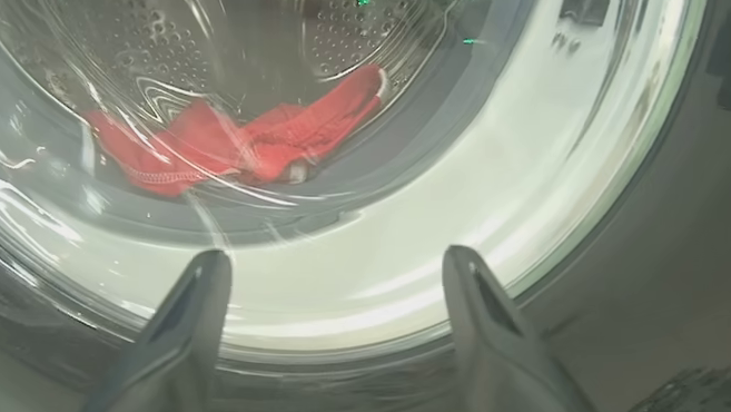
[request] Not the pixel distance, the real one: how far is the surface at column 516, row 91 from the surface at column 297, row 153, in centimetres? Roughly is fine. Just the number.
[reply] 14
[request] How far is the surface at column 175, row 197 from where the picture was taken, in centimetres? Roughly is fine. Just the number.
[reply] 33
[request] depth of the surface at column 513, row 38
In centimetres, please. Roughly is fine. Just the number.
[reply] 30
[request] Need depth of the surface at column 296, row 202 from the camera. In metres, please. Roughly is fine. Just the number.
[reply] 0.35
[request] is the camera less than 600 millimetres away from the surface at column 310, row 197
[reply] yes
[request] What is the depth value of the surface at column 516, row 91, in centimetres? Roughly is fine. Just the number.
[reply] 32
